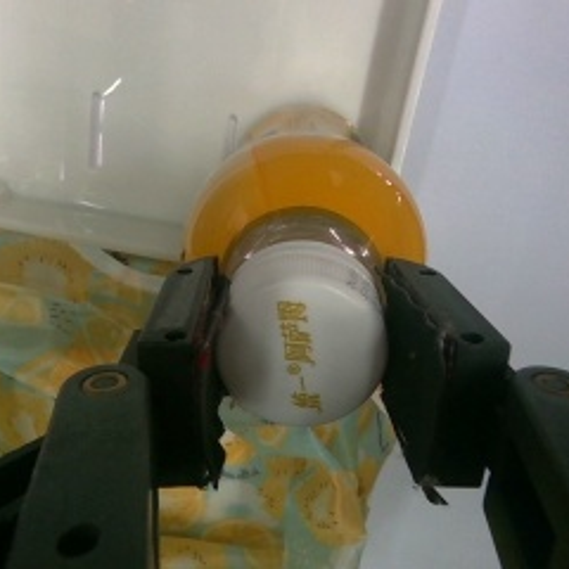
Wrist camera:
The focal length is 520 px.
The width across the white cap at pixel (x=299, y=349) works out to 29 mm.
